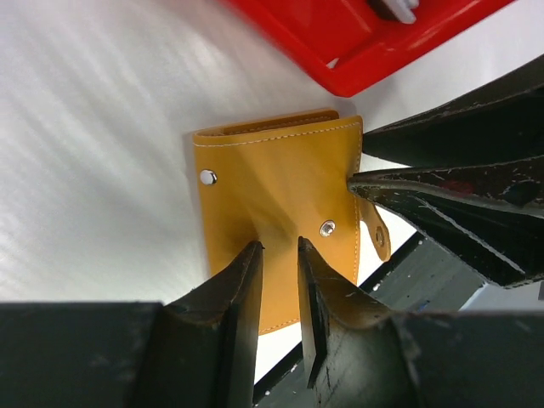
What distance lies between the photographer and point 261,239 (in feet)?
0.494

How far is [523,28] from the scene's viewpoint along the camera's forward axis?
20.5 cm

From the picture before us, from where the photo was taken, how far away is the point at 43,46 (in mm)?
96

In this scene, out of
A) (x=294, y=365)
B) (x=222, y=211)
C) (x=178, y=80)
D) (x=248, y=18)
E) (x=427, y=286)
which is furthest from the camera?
(x=427, y=286)

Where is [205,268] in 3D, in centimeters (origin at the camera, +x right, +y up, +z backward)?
(-3.3, -3.0, -15.5)

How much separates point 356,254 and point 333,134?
6.7 centimetres

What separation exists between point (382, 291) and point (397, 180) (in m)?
0.128

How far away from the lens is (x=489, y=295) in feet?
1.068

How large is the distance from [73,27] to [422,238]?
0.756ft

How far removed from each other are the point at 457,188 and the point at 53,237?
0.464 feet

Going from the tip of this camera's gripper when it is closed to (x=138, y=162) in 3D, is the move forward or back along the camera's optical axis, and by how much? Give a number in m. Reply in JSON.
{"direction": "back", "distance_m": 0.027}

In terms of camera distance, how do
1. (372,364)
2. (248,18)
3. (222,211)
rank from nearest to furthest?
(372,364), (248,18), (222,211)

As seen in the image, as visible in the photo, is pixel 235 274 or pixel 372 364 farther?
pixel 235 274

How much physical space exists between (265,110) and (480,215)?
95 millimetres

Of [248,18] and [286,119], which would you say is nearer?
[248,18]

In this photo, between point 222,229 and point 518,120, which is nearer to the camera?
point 518,120

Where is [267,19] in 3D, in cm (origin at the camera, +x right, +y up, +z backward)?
(-0.3, 5.3, -9.5)

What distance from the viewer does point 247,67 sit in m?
0.129

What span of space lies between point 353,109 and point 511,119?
6.8 centimetres

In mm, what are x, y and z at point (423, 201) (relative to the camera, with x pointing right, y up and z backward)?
(61, 1, -137)

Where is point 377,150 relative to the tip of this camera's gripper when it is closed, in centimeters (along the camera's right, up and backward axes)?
(4.9, 4.6, -1.4)

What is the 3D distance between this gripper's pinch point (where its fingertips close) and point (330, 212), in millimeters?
31

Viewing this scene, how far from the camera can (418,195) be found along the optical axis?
135 mm

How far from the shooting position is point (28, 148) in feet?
0.340

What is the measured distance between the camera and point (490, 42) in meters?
0.195

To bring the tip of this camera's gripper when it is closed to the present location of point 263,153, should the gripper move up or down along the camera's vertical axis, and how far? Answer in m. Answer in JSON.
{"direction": "up", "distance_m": 0.039}

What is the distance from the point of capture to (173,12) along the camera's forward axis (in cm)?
11.0
